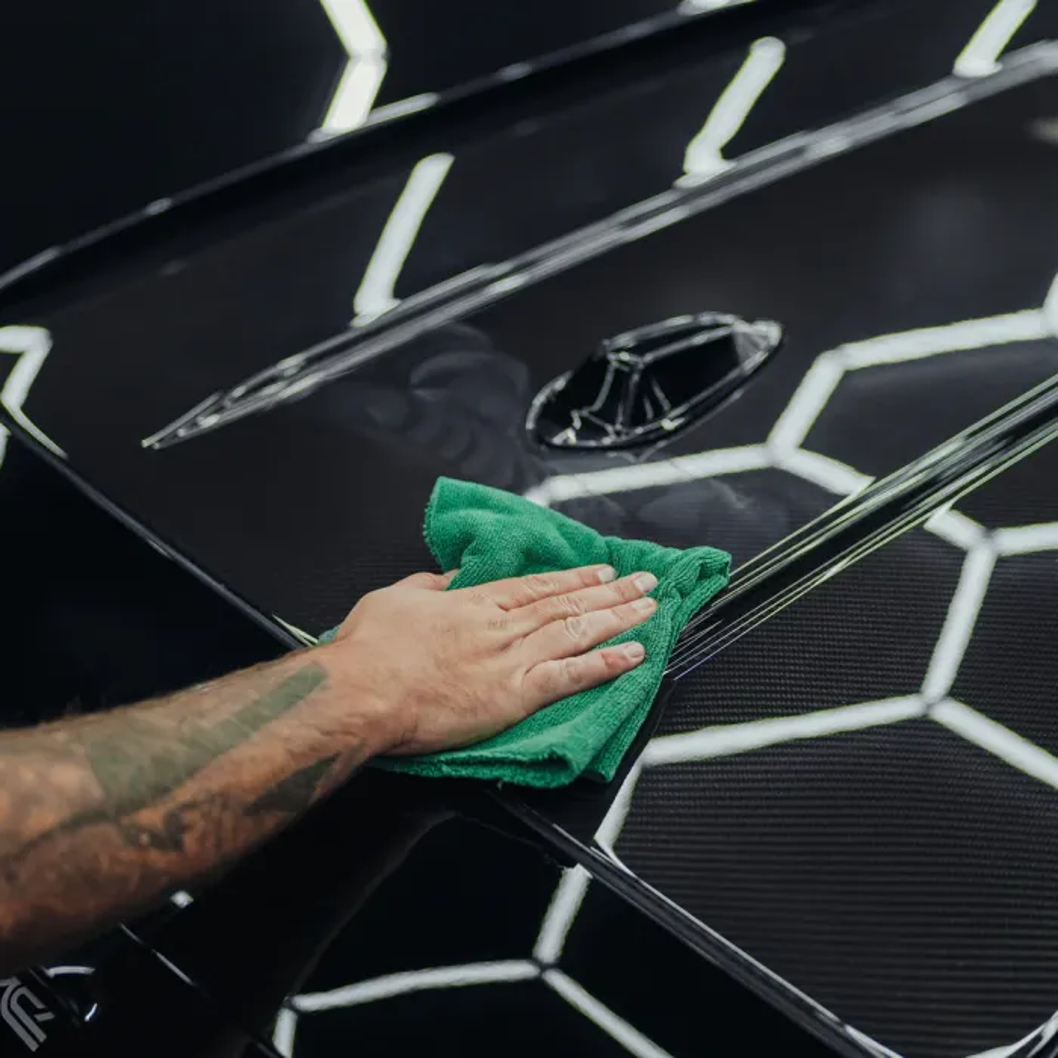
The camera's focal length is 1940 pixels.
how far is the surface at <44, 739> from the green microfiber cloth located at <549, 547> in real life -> 0.31 m
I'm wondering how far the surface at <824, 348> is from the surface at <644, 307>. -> 0.13 m
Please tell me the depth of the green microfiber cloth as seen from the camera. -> 1.17 m
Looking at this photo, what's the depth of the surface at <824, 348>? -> 1.32 m
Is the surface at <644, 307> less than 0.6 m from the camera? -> no
